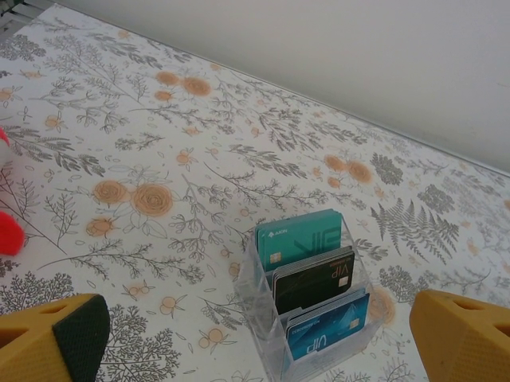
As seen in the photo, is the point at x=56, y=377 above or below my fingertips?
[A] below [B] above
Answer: A
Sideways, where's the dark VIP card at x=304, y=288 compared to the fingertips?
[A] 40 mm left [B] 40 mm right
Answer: B
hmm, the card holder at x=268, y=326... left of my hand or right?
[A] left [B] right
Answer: B
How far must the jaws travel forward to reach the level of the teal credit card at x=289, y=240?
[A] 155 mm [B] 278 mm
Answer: A
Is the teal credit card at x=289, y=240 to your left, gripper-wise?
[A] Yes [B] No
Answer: B
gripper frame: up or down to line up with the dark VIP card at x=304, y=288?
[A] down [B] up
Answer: A
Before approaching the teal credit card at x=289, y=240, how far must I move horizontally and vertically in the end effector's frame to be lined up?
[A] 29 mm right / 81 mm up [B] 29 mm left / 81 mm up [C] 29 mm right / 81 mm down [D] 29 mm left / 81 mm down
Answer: C
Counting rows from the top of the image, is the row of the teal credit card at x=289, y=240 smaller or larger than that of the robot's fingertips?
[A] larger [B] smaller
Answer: B
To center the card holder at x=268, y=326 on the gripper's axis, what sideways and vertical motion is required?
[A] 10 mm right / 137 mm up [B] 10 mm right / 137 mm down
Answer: B
